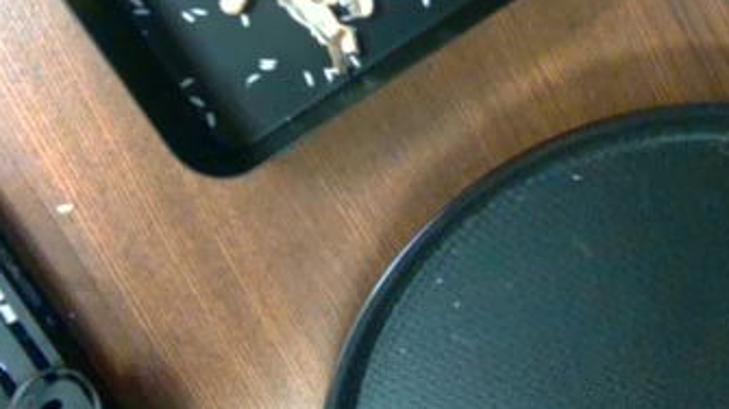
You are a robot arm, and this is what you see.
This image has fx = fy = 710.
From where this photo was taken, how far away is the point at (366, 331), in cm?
34.8 centimetres
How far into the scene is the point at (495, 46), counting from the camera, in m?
0.325 metres
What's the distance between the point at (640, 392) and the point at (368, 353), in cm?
14.0 centimetres
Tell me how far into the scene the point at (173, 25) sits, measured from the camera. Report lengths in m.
0.324 metres
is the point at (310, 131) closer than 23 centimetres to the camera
no
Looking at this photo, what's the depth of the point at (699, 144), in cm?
32.8 centimetres
